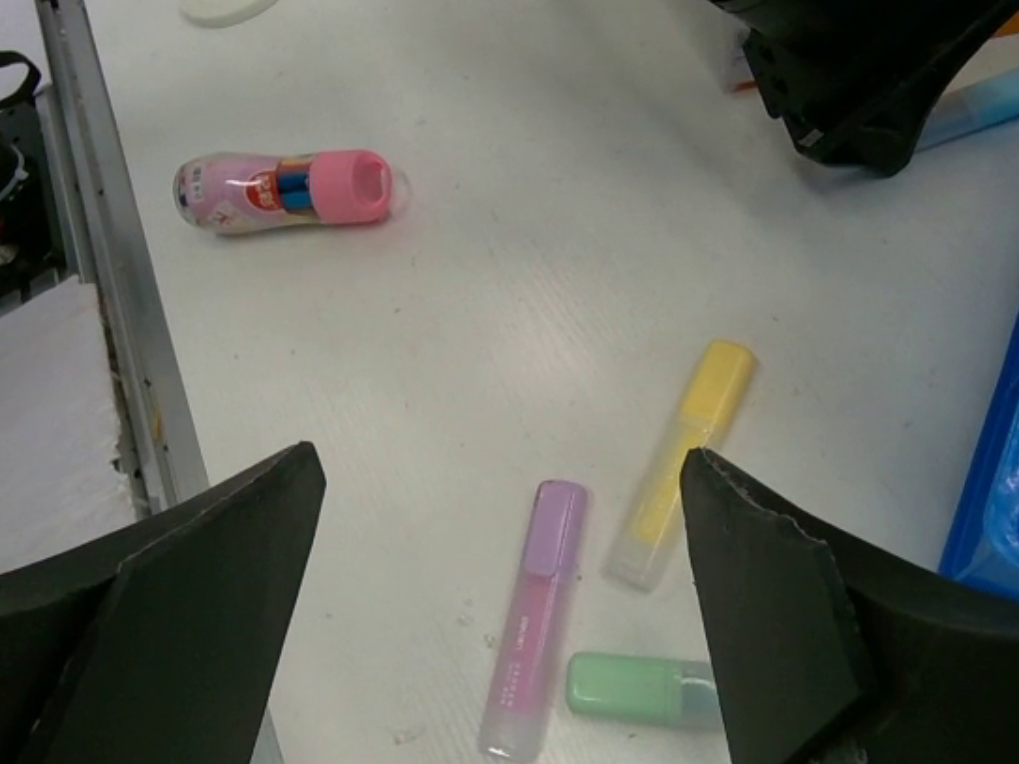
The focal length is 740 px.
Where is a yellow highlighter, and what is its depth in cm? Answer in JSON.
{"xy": [708, 406], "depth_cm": 32.8}
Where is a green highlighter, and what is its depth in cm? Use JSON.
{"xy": [620, 687], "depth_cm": 28.7}
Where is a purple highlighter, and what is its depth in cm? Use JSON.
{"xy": [520, 693], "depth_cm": 29.8}
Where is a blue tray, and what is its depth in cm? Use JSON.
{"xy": [1001, 562], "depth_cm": 21.9}
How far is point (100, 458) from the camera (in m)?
0.423
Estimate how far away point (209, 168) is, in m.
0.444
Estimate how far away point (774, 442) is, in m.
0.331
